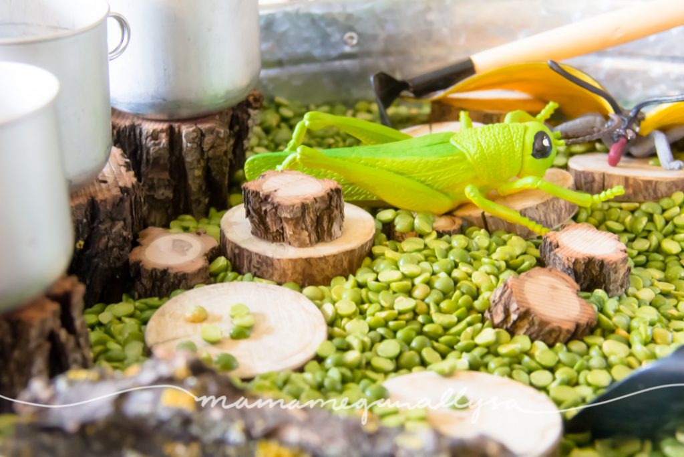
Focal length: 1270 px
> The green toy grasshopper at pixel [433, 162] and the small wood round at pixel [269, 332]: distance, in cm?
8.9 cm.
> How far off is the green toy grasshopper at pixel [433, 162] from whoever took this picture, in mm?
403 mm.
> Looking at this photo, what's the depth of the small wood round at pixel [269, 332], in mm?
347 mm.
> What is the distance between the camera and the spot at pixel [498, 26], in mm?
483 mm.
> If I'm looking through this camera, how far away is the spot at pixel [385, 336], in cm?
35.6 cm.
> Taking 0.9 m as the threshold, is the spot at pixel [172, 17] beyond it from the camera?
Nope.
